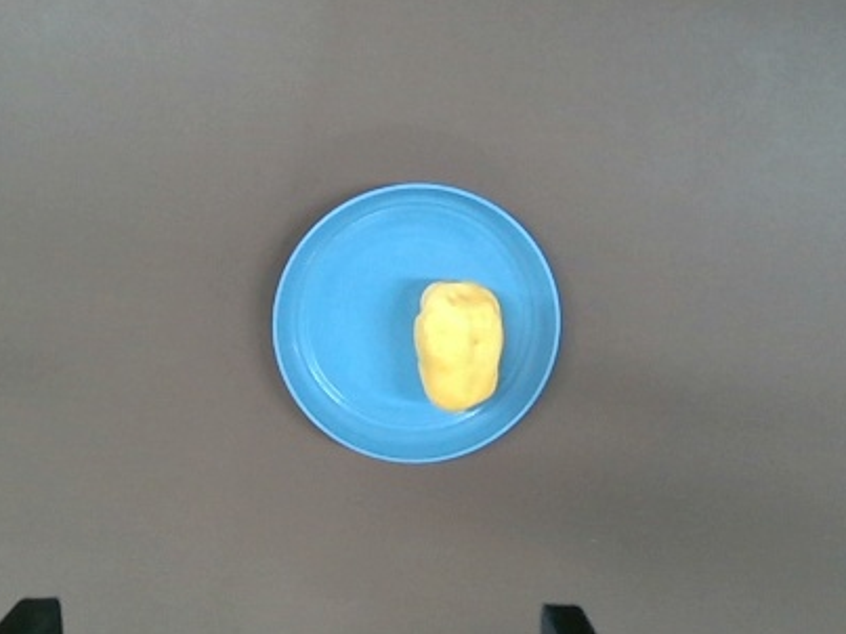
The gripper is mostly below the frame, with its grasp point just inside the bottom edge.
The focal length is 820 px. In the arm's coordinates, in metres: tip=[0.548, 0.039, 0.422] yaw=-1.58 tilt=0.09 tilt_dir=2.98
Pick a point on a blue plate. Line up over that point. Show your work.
Blue plate: pixel (360, 271)
Going straight down, the gripper lands at: (348, 289)
Error right in the picture: about 0.008 m
Error up in the picture: about 0.013 m
Picture right, in the arm's axes = (cos(yaw), sin(yaw)) = (cos(-1.58), sin(-1.58)) = (-0.009, -1.000)
Picture up, in the arm's axes = (-sin(yaw), cos(yaw)) = (1.000, -0.009)
Move = error right * picture right + error up * picture up = 0.008 * (-0.009, -1.000) + 0.013 * (1.000, -0.009) = (0.013, -0.008) m
Goal = tip + move = (0.548, 0.039) + (0.013, -0.008) = (0.561, 0.031) m
Distance to move = sqrt(0.013^2 + (-0.008)^2) = 0.015 m
Lined up before the move (within 0.02 m)? 0.015 < 0.02, so yes
